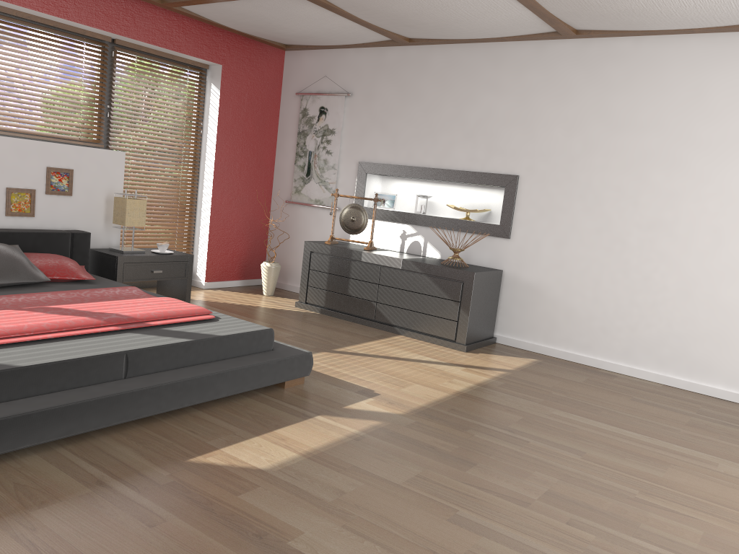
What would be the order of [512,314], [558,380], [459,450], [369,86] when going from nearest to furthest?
[459,450]
[558,380]
[512,314]
[369,86]

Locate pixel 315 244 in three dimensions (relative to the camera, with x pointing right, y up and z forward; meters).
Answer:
(-0.48, 0.28, 5.65)

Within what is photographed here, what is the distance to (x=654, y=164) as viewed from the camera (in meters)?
4.52

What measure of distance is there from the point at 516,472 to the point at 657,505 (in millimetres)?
564

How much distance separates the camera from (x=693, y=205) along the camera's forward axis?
4.39 m

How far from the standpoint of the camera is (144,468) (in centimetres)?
240

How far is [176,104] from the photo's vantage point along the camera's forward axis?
5.79 meters

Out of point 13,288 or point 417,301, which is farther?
point 417,301

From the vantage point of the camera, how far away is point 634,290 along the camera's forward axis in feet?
15.2

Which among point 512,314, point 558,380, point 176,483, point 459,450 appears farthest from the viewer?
point 512,314

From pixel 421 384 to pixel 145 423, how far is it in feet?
5.48

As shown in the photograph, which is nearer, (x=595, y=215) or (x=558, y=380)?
(x=558, y=380)

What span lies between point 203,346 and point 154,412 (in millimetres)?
457

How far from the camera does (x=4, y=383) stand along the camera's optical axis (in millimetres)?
2389

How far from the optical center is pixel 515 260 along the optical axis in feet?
16.9

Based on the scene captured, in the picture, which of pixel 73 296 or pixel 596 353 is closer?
pixel 73 296

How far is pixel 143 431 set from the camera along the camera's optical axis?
2.73 meters

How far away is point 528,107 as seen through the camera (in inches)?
198

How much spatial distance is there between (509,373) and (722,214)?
5.82 feet

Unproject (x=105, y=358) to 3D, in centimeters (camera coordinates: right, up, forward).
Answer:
(-112, -35, 272)

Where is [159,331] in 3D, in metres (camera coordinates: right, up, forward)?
(-1.05, -0.27, 3.19)

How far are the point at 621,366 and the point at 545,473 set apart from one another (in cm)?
222

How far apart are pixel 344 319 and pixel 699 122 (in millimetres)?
3048
